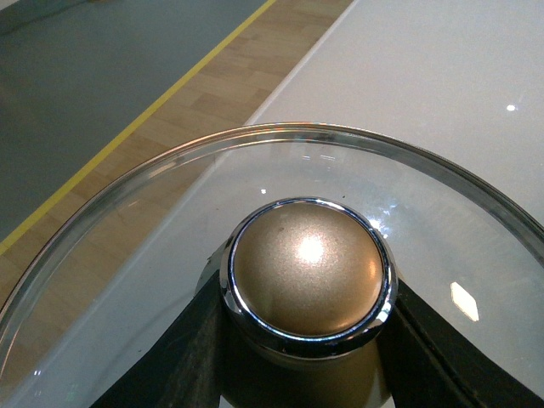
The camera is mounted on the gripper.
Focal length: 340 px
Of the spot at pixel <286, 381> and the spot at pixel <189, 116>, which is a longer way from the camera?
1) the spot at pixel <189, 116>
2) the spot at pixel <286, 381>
1
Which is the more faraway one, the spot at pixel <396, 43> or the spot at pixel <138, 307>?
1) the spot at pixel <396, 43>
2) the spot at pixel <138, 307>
1
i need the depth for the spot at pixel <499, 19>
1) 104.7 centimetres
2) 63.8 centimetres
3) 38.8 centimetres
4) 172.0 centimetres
3
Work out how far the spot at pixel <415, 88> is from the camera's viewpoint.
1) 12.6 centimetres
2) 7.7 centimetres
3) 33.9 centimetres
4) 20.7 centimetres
3
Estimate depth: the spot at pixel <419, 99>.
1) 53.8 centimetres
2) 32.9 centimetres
2
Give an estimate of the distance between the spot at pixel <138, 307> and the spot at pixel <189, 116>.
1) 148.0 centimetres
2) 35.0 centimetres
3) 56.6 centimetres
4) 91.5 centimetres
1
